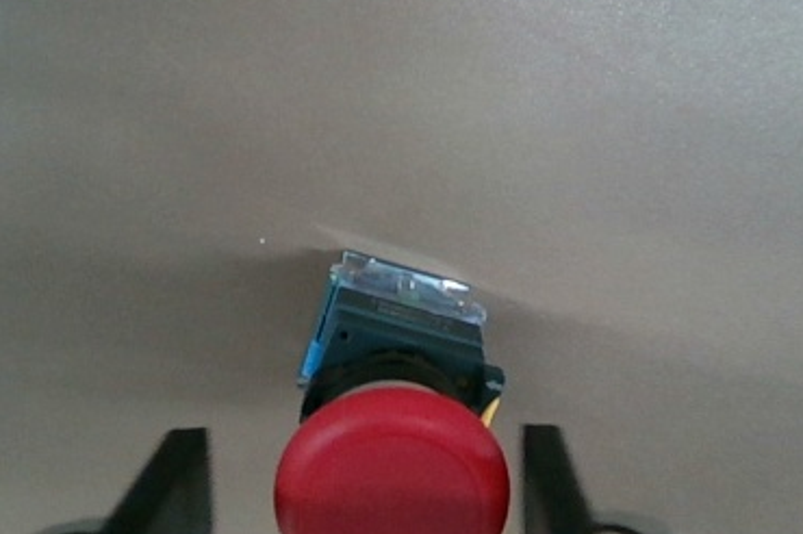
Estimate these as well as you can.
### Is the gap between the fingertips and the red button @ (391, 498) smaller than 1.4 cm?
nope

